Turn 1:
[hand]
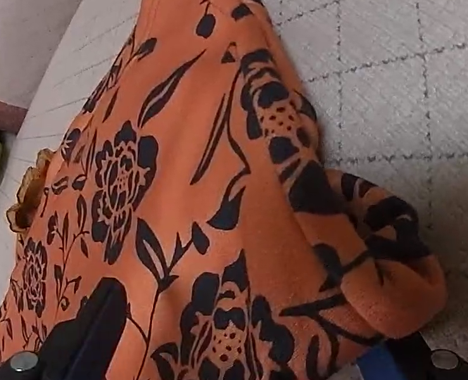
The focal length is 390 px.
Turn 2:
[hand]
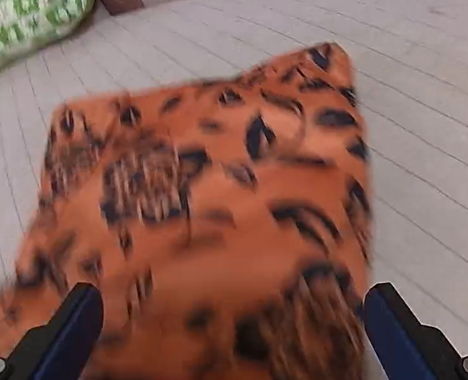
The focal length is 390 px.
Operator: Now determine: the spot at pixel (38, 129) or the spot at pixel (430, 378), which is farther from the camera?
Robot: The spot at pixel (38, 129)
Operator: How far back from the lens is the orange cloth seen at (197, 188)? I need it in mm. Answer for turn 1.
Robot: 141 millimetres
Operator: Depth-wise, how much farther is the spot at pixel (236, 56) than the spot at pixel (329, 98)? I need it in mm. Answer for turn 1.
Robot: 21 millimetres
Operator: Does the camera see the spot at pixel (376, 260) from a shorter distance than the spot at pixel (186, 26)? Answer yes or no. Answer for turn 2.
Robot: Yes
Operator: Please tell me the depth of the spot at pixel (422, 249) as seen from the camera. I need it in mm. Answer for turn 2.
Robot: 212 millimetres
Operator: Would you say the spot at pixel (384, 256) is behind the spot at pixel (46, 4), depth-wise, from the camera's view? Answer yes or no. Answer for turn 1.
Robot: No
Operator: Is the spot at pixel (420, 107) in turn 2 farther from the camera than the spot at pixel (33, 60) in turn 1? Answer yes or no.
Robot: No
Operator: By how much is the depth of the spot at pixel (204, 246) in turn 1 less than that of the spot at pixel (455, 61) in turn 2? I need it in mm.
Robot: 178 millimetres
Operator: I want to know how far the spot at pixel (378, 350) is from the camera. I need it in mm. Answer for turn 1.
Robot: 81 millimetres
